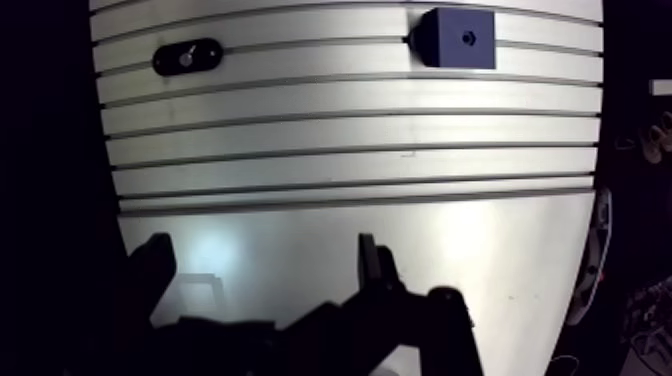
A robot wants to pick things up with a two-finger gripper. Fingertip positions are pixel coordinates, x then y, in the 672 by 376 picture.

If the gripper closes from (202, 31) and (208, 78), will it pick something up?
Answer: Yes

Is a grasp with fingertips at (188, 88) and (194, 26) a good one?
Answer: Yes

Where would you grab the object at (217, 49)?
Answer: [[181, 28], [193, 87]]

